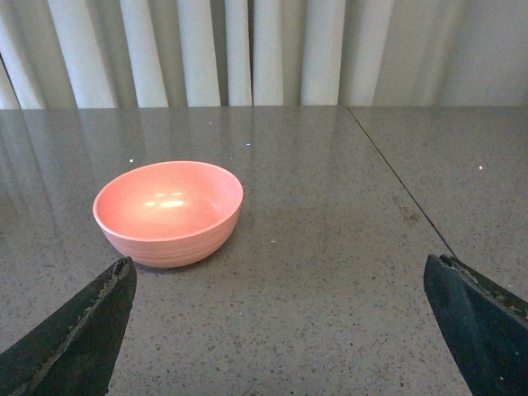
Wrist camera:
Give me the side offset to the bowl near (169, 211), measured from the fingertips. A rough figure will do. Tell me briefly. About 0.09 m left.
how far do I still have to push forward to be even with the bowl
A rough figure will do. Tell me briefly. Still 0.25 m.
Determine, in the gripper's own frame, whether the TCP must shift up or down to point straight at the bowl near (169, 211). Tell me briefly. Shift down.
